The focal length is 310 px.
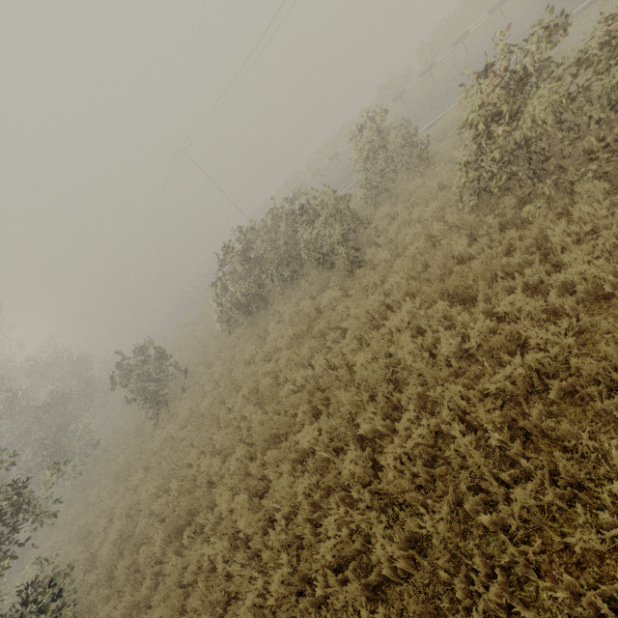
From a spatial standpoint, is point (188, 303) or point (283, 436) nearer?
point (283, 436)

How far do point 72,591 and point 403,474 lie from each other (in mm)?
9829

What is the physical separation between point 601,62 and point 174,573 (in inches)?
538

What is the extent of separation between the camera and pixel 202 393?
1346 cm

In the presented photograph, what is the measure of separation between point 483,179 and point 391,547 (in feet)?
22.8

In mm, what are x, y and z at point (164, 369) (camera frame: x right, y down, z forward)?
(-7209, 3014, 15430)

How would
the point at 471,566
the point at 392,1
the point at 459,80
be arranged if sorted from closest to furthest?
the point at 471,566
the point at 459,80
the point at 392,1

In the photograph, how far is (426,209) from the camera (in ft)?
29.0

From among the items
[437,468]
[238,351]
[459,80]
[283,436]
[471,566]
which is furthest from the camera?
[459,80]

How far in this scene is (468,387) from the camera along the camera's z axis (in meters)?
5.08

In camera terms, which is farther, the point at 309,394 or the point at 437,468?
the point at 309,394

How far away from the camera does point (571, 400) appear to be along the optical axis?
13.1 ft

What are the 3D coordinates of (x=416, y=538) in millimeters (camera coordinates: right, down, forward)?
(1482, 3157, 4254)

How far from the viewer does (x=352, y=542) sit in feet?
16.0

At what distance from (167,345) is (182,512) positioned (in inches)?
870

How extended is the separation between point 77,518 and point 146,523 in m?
8.95

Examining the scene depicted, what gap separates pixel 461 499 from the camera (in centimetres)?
418

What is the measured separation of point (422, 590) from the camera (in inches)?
138

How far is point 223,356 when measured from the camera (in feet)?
46.8

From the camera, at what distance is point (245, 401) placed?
991cm

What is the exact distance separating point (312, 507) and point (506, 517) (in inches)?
131

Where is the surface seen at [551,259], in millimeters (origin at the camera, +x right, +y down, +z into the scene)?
(4197, -859, 5340)
